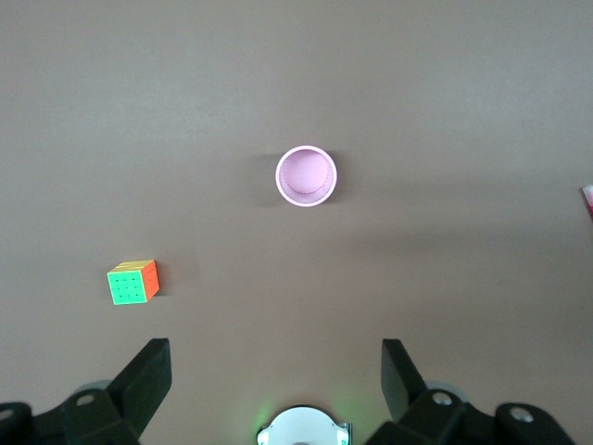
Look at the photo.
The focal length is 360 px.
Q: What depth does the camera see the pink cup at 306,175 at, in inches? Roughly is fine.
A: about 24 inches
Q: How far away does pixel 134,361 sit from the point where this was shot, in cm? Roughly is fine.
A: about 13 centimetres
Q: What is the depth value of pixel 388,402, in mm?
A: about 138 millimetres
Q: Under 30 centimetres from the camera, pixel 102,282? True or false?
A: false
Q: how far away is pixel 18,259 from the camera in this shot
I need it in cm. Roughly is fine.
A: about 66 centimetres
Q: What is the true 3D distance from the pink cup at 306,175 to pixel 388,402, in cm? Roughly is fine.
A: about 50 centimetres
